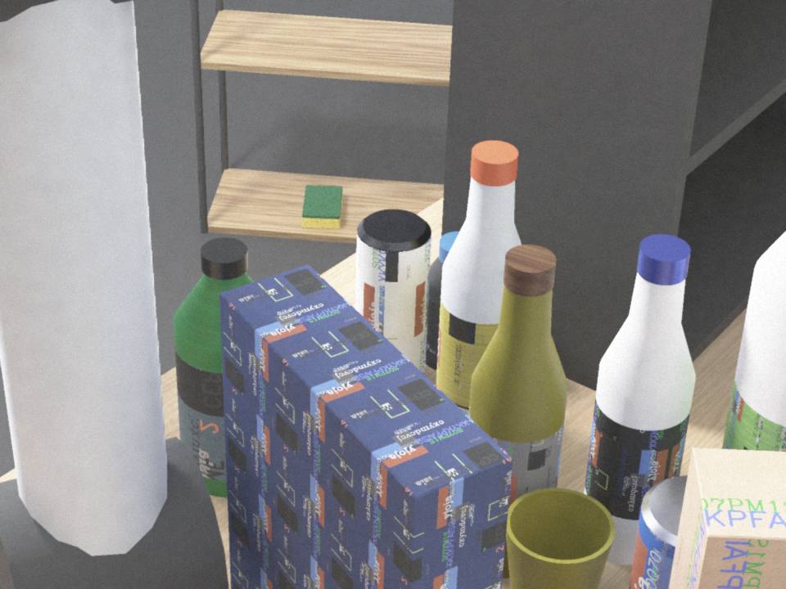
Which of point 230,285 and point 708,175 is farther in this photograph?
point 708,175

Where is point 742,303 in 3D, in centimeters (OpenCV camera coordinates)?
(27.8, 0.7, 134.0)

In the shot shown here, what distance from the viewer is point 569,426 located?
4.017 feet

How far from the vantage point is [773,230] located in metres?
1.43

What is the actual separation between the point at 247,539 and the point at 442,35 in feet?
5.31

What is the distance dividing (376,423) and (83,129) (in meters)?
0.20

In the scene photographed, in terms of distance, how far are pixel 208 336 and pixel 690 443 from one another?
14.47 inches

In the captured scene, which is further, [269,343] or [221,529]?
[221,529]

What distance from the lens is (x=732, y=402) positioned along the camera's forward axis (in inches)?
40.39

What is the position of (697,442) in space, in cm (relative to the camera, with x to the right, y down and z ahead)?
(22.0, 10.7, 121.3)

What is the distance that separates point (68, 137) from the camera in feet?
2.47

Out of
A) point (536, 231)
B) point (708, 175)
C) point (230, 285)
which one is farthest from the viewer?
point (708, 175)

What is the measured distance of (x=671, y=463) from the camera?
1066 mm

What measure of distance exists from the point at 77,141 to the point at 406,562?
250 mm

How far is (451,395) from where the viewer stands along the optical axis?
117.4cm

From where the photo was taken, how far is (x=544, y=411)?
101.9 cm

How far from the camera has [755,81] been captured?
1.23m
